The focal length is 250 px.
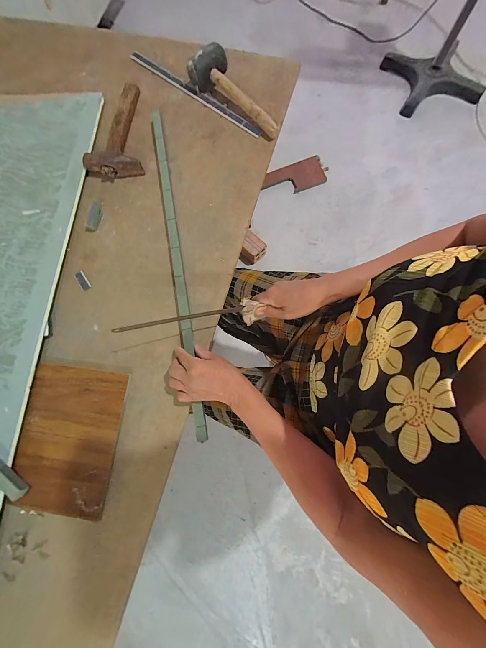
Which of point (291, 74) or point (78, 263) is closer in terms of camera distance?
point (78, 263)

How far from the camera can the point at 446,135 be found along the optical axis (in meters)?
1.09

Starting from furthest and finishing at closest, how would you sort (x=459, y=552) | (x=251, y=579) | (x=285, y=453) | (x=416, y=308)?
1. (x=251, y=579)
2. (x=285, y=453)
3. (x=416, y=308)
4. (x=459, y=552)

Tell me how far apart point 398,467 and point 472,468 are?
0.159ft

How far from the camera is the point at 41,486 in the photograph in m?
0.41

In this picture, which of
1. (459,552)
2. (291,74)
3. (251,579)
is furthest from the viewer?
(251,579)

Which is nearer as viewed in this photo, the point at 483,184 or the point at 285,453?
the point at 285,453

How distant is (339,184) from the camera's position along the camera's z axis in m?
1.15

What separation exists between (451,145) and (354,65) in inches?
26.14

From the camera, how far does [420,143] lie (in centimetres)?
109.9

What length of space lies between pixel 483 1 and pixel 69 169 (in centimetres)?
223.7

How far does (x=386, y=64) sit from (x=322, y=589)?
7.093ft

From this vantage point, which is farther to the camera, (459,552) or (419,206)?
(419,206)

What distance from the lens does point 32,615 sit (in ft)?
1.23

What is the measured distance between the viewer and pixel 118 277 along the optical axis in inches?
19.51

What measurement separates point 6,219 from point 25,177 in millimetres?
103

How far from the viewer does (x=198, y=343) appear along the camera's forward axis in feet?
1.54

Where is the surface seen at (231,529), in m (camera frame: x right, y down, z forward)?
(-0.038, 0.705, 0.857)

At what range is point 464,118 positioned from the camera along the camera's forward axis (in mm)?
1091

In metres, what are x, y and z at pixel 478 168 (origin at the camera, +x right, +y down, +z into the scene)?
(0.991, -0.655, 1.051)

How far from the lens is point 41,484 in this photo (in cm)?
40.9

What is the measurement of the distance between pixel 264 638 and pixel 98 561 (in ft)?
2.58

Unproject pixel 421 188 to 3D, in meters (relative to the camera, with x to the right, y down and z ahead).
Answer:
(0.776, -0.590, 1.087)
